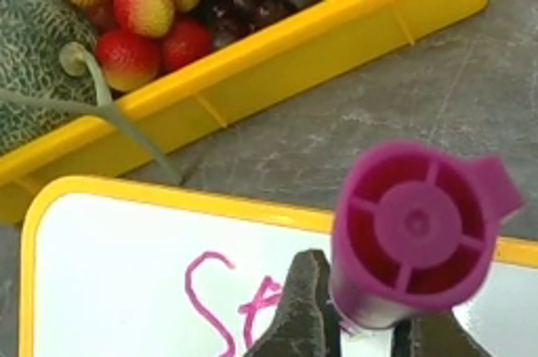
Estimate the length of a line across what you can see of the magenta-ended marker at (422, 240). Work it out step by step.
Physical size ≈ 1.6 cm
Edges: (332, 226), (492, 252)
Size in pixels = sqrt((492 - 332)^2 + (252 - 226)^2) = 162 px
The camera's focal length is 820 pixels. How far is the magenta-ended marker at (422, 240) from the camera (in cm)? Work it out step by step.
Depth = focal length * physical size / size in pixels = 820 * 1.6 / 162 = 8.1 cm
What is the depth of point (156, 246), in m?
0.247
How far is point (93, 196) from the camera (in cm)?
25.7
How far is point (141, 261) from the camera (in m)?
0.249
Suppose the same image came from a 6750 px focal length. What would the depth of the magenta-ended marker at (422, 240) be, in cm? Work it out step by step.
Depth = focal length * physical size / size in pixels = 6750 * 1.6 / 162 = 66.7 cm
